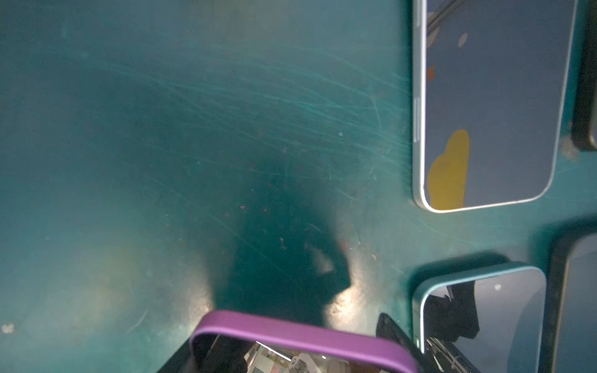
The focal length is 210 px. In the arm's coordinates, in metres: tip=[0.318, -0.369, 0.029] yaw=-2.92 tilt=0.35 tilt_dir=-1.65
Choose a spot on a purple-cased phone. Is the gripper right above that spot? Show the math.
Purple-cased phone: pixel (370, 350)
Spot straight below the gripper: (288, 306)
Offset right in the picture ≈ 0.021 m
Offset up in the picture ≈ 0.013 m (measured in the arm's xy plane; from this camera angle, the point appears below the landing spot)
Picture right, in the arm's axes = (cos(yaw), sin(yaw)) = (cos(-2.92), sin(-2.92)) = (-0.976, -0.220)
Picture up, in the arm's axes = (-sin(yaw), cos(yaw)) = (0.220, -0.976)
Move = offset right × picture right + offset up × picture up = 0.021 × (-0.976, -0.220) + 0.013 × (0.220, -0.976) = (-0.018, -0.017) m
Goal = tip + move = (0.318, -0.369) + (-0.018, -0.017) = (0.300, -0.386) m
Length of the move = √((-0.018)² + (-0.017)²) = 0.025 m
Lined up (within 0.02 m)? 0.025 ≥ 0.02, so no
